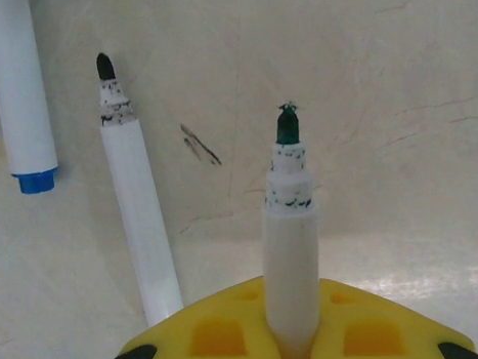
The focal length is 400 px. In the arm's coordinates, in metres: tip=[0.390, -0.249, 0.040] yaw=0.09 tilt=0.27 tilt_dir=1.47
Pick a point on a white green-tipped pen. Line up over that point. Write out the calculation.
White green-tipped pen: pixel (290, 239)
Spot straight below the gripper: (296, 300)
Gap right in the picture ≈ -0.003 m
Gap up in the picture ≈ 0.026 m
Picture right, in the arm's axes = (cos(yaw), sin(yaw)) = (cos(0.09), sin(0.09)) = (0.996, 0.090)
Picture up, in the arm's axes = (-sin(yaw), cos(yaw)) = (-0.090, 0.996)
Move = gap right * picture right + gap up * picture up = -0.003 * (0.996, 0.090) + 0.026 * (-0.090, 0.996) = (-0.005, 0.026) m
New position = tip + move = (0.390, -0.249) + (-0.005, 0.026) = (0.385, -0.223) m
Length of the move = sqrt((-0.005)^2 + 0.026^2) = 0.026 m
Lined up already (within 0.02 m)? 0.026 >= 0.02, so no
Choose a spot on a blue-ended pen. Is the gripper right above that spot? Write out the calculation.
Blue-ended pen: pixel (17, 54)
Spot straight below the gripper: (296, 300)
Gap right in the picture ≈ -0.064 m
Gap up in the picture ≈ 0.056 m
Picture right, in the arm's axes = (cos(yaw), sin(yaw)) = (cos(0.09), sin(0.09)) = (0.996, 0.090)
Picture up, in the arm's axes = (-sin(yaw), cos(yaw)) = (-0.090, 0.996)
Move = gap right * picture right + gap up * picture up = -0.064 * (0.996, 0.090) + 0.056 * (-0.090, 0.996) = (-0.069, 0.050) m
New position = tip + move = (0.390, -0.249) + (-0.069, 0.050) = (0.321, -0.199) m
Length of the move = sqrt((-0.069)^2 + 0.050^2) = 0.085 m
Lined up (within 0.02 m)? 0.085 >= 0.02, so no
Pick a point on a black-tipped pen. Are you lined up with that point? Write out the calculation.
Black-tipped pen: pixel (135, 198)
Spot straight below the gripper: (296, 300)
Gap right in the picture ≈ -0.039 m
Gap up in the picture ≈ 0.021 m
Picture right, in the arm's axes = (cos(yaw), sin(yaw)) = (cos(0.09), sin(0.09)) = (0.996, 0.090)
Picture up, in the arm's axes = (-sin(yaw), cos(yaw)) = (-0.090, 0.996)
Move = gap right * picture right + gap up * picture up = -0.039 * (0.996, 0.090) + 0.021 * (-0.090, 0.996) = (-0.041, 0.017) m
New position = tip + move = (0.390, -0.249) + (-0.041, 0.017) = (0.349, -0.232) m
Length of the move = sqrt((-0.041)^2 + 0.017^2) = 0.044 m
Lined up (within 0.02 m)? 0.044 >= 0.02, so no
